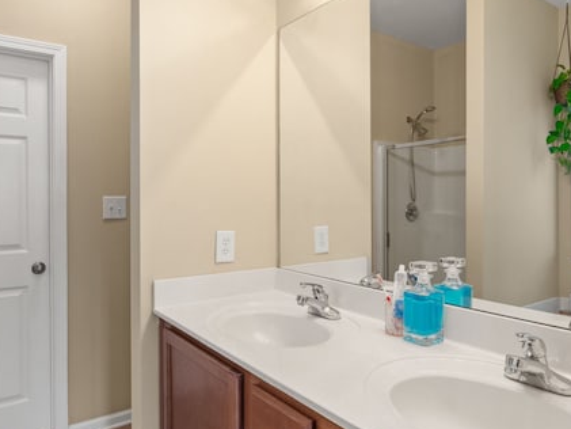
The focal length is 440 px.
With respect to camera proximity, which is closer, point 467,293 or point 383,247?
point 467,293

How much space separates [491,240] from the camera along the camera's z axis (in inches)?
44.1

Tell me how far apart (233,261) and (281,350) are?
674mm

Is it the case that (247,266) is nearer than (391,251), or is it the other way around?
(391,251)

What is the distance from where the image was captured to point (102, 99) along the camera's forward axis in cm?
234

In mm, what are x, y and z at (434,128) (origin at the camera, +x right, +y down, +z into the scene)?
(439, -253, 1265)

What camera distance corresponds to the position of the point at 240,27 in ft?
5.67

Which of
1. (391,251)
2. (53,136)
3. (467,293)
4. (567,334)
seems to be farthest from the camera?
(53,136)

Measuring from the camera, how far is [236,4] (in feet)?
5.64

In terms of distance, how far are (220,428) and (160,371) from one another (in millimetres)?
447

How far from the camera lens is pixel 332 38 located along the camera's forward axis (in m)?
1.63

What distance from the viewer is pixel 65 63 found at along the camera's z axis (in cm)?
222

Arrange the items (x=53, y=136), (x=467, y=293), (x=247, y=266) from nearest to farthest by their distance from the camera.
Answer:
(x=467, y=293) → (x=247, y=266) → (x=53, y=136)

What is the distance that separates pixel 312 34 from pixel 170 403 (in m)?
1.42

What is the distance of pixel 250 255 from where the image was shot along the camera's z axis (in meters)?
1.76

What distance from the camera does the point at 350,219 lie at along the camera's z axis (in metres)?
1.58

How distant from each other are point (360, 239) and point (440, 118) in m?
0.50

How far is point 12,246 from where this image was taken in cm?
220

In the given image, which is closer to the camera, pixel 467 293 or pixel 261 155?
pixel 467 293

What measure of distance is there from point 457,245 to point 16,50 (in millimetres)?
2155

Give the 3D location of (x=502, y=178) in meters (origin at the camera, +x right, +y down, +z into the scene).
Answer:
(0.56, -0.09, 1.10)

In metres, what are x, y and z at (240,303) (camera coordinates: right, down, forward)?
(-0.16, 0.32, 1.59)

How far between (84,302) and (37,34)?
4.36 feet
